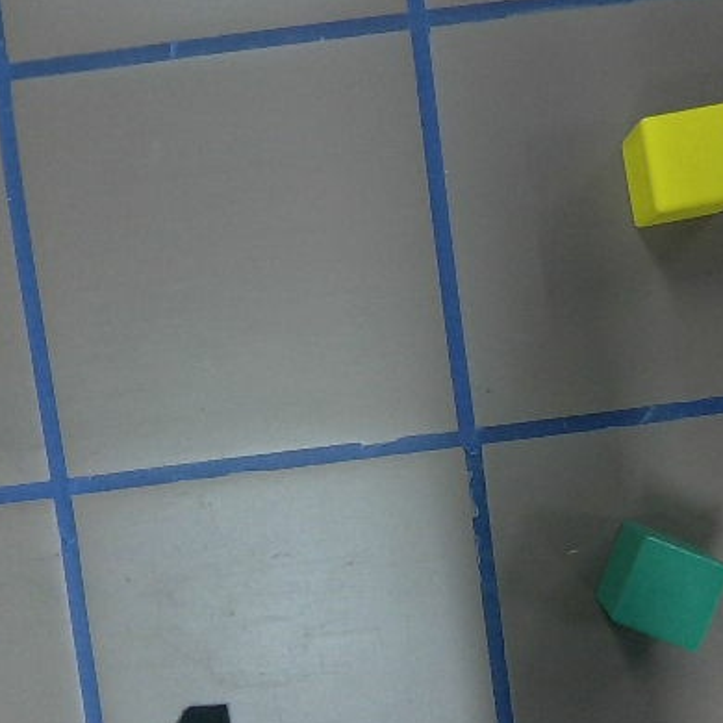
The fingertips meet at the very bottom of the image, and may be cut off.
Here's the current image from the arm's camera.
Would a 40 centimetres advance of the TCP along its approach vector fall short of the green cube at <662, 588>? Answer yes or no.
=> no
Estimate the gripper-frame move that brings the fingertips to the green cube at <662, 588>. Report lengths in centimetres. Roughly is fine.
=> right by 11 centimetres, down by 7 centimetres, forward by 29 centimetres
